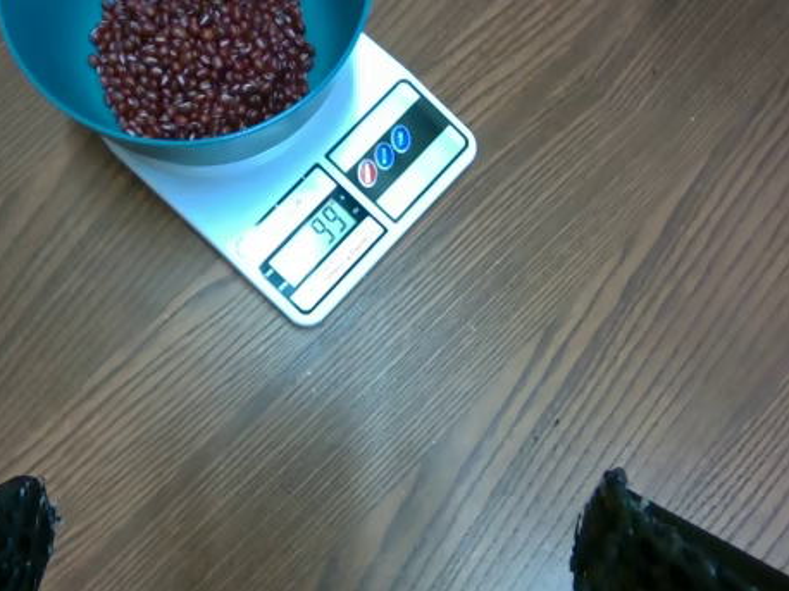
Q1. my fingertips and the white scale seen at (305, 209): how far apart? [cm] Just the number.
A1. 23.7

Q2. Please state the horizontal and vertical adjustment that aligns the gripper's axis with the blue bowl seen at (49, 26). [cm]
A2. left 13.3 / up 7.8

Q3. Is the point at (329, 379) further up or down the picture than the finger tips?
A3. up

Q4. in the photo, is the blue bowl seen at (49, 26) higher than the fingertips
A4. yes

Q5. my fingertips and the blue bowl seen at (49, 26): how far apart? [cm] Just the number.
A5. 27.7

